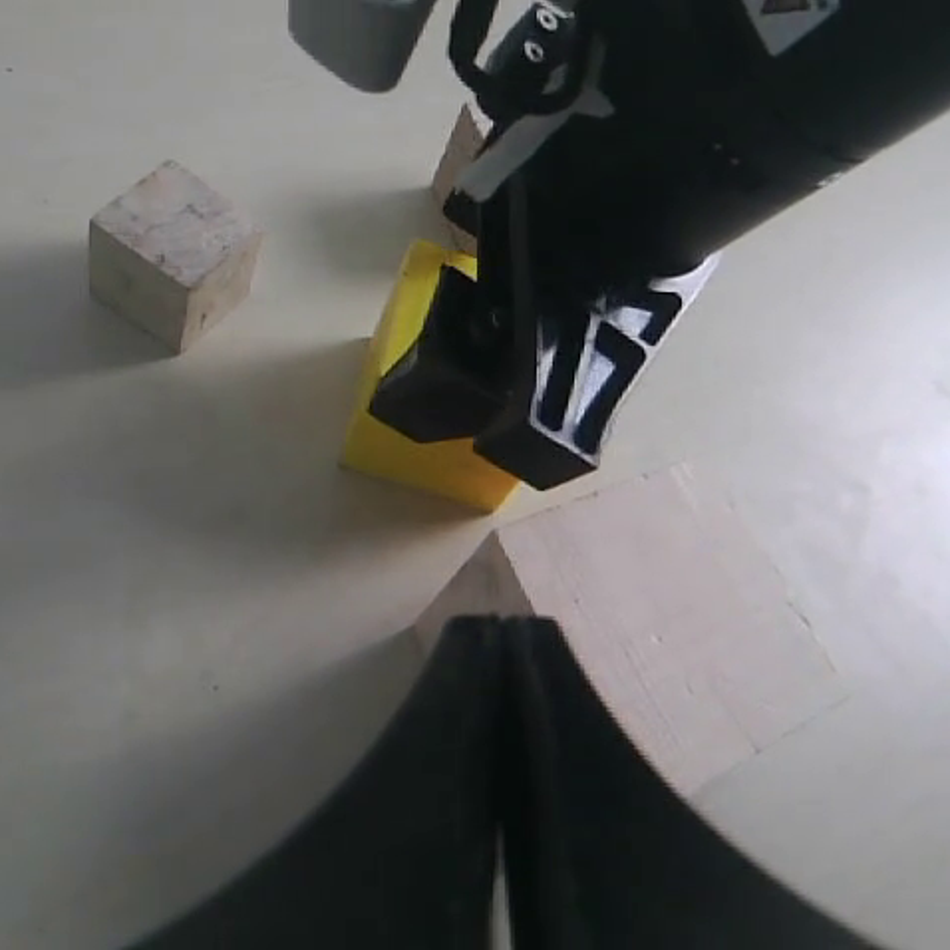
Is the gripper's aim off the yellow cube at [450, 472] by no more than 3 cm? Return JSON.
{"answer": false}

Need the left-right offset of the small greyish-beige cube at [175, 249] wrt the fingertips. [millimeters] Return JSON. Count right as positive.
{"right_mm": -107}

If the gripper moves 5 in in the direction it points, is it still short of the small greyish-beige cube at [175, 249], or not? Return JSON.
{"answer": true}

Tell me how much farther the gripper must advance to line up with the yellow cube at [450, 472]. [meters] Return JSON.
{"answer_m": 0.21}

